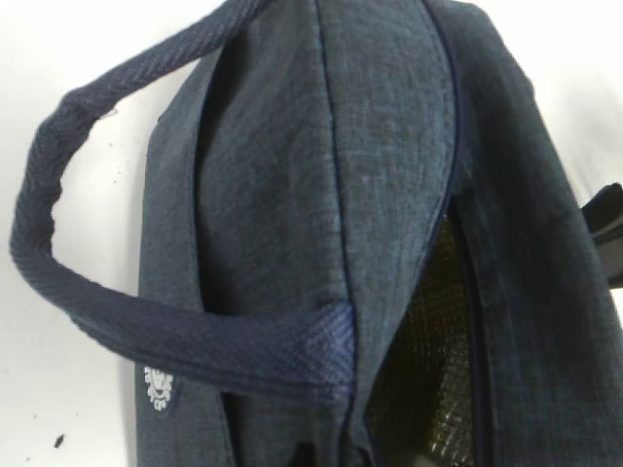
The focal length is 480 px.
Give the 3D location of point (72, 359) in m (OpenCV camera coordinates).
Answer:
(-0.142, 0.084, 0.288)

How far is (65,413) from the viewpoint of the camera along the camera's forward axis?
0.278 meters

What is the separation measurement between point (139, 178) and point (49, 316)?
105 mm

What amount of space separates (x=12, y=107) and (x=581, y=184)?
502 millimetres

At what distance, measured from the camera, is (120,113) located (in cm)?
35.0

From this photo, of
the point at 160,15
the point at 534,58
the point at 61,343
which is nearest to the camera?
the point at 61,343

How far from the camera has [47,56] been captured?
1.135 feet

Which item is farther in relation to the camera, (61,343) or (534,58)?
(534,58)

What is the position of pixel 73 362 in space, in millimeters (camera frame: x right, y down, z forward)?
(-142, 86, 288)

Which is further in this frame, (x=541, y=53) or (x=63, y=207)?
(x=541, y=53)

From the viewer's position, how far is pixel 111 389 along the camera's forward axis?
0.289 m

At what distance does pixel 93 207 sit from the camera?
32.1cm

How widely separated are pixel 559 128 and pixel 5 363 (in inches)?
20.52

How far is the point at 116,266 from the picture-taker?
0.314 m

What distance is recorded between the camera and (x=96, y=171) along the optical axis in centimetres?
33.0

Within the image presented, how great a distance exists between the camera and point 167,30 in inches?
15.22

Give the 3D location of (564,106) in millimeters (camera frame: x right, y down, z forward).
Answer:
(271, -120, 519)

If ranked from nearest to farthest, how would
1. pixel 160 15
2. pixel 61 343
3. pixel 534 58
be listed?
pixel 61 343 → pixel 160 15 → pixel 534 58

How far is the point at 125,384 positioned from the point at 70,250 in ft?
0.300

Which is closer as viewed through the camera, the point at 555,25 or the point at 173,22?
the point at 173,22

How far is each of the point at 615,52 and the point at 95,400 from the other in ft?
2.159

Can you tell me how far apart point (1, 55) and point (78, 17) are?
62 mm

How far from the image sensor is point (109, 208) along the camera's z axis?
32.4cm
